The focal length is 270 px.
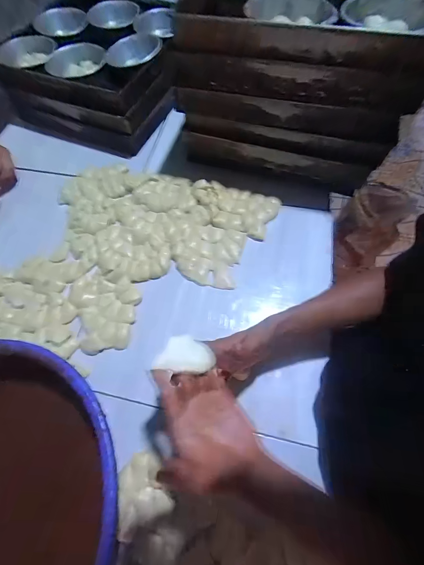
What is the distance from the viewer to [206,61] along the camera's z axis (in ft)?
1.467

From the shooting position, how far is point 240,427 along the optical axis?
0.319 m

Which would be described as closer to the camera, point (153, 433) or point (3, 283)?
point (153, 433)

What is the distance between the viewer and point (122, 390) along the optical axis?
515 millimetres

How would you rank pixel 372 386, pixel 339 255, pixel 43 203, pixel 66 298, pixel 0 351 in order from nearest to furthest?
pixel 0 351 → pixel 372 386 → pixel 66 298 → pixel 43 203 → pixel 339 255

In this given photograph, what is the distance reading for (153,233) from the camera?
631mm

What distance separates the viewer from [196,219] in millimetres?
639

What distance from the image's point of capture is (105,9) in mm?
801

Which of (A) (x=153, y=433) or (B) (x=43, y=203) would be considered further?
(B) (x=43, y=203)

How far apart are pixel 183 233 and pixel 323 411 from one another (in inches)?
17.51

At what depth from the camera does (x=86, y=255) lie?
0.622m

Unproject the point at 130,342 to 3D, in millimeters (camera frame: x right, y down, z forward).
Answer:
(-164, 119, 549)

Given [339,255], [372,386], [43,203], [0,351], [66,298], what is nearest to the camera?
[0,351]

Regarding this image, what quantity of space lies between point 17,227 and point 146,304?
44.7cm

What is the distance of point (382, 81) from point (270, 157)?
0.777 feet

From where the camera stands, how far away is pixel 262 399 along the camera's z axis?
49.0cm

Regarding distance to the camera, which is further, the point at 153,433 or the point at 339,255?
the point at 339,255

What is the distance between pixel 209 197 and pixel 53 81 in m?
0.507

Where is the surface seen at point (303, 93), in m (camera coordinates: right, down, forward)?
(0.163, -0.339, 0.462)

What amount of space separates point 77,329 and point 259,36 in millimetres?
612

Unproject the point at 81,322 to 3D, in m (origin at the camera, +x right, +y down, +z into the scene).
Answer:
(-0.270, 0.080, 0.560)

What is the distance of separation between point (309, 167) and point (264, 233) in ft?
0.576

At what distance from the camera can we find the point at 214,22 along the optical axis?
0.406 metres
